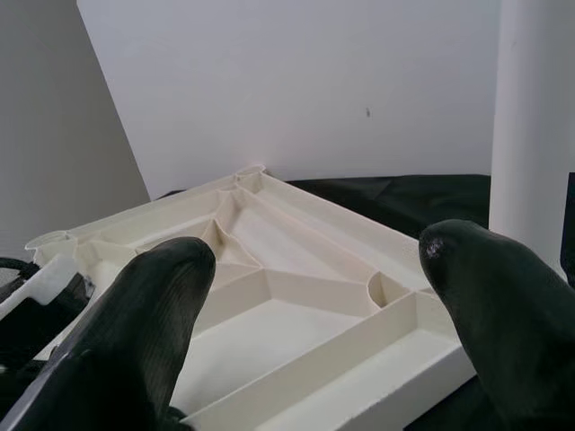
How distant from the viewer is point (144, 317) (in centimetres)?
6.4

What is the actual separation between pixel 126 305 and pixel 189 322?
0.84 inches

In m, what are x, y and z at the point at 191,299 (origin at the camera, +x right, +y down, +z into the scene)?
(-0.021, 0.020, 0.081)

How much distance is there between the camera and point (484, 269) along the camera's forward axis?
0.074 meters

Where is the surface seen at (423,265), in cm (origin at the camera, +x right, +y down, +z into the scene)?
(3.7, 1.4, 9.8)

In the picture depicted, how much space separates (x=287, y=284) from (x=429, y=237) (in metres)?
0.195

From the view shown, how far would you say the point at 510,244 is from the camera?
0.075 meters

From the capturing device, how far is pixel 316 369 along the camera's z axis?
0.647 ft

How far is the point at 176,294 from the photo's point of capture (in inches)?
2.90

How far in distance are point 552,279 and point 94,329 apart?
0.263 feet

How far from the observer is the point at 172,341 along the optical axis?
0.237 ft

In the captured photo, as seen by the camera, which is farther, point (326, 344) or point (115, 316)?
point (326, 344)

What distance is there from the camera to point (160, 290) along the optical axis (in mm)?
69

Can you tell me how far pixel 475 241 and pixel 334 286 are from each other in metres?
0.183

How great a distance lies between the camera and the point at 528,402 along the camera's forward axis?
6.4 cm

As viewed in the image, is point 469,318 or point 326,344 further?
point 326,344

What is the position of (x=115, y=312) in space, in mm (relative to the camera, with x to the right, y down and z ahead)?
(-30, 17, 63)

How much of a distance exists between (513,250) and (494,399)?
3.0 cm

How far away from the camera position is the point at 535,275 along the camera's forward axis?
0.217 ft
